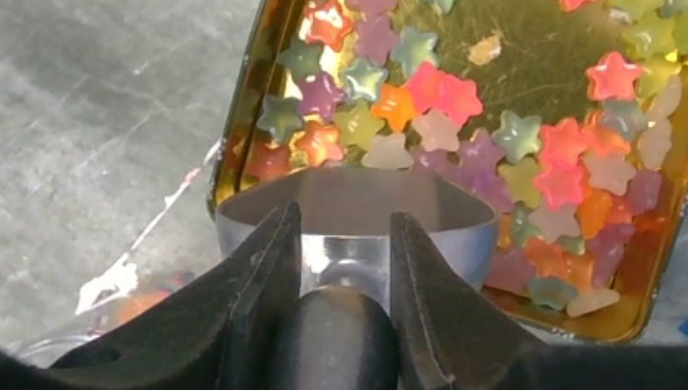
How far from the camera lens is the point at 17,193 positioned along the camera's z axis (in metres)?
0.33

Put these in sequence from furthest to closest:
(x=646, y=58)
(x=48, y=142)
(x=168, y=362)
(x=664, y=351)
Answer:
1. (x=48, y=142)
2. (x=646, y=58)
3. (x=168, y=362)
4. (x=664, y=351)

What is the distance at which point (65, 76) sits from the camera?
1.065 ft

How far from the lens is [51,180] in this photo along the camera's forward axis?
0.33 m

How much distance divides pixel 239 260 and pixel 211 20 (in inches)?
8.90

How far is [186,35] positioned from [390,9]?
92 millimetres

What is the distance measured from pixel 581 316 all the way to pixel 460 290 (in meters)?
0.22

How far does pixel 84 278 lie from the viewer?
1.093 feet

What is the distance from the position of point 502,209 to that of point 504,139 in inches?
1.18

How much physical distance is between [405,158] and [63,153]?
0.510 ft

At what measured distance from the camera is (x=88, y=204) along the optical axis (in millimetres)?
330

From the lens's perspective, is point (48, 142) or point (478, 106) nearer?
point (478, 106)

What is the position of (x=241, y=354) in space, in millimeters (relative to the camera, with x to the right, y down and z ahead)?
(-13, 20, 91)

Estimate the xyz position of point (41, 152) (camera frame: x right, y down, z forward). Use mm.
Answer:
(-137, -20, 329)

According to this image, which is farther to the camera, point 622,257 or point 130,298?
point 130,298

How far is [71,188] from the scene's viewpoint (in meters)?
0.33

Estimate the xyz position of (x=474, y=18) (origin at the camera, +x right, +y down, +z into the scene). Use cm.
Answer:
(5.6, -7.5, 29.8)

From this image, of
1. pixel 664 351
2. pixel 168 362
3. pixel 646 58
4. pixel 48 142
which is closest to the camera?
pixel 664 351

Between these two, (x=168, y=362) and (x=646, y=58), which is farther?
(x=646, y=58)

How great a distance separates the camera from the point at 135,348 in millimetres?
79

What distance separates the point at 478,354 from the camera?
0.08 m

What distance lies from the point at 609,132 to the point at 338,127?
0.12 metres

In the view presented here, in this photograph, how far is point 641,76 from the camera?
292 mm
